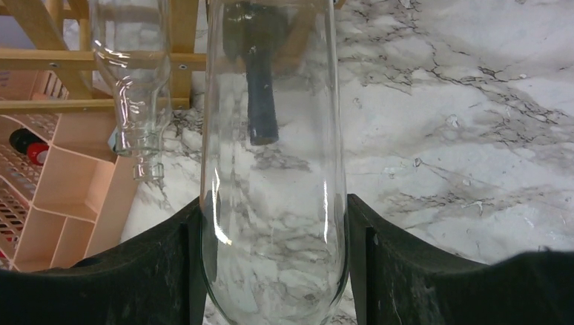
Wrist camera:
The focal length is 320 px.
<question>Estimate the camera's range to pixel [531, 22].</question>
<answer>248 mm</answer>
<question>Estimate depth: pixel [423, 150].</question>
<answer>277 mm</answer>
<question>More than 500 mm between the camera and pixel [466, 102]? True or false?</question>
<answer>False</answer>
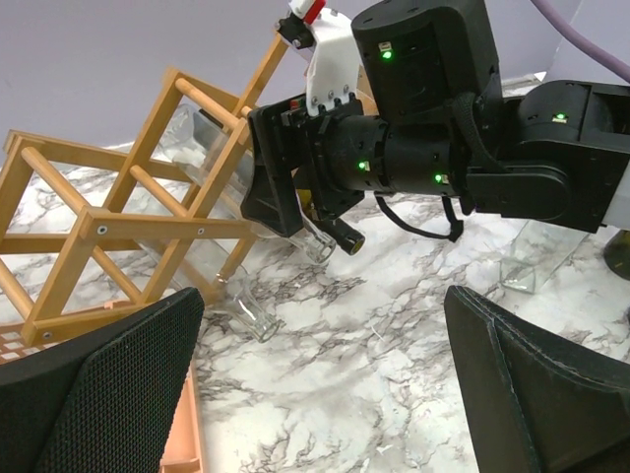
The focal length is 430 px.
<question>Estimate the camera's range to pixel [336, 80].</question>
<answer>310 mm</answer>
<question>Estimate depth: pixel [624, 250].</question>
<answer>569 mm</answer>
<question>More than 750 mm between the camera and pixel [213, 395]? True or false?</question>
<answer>False</answer>
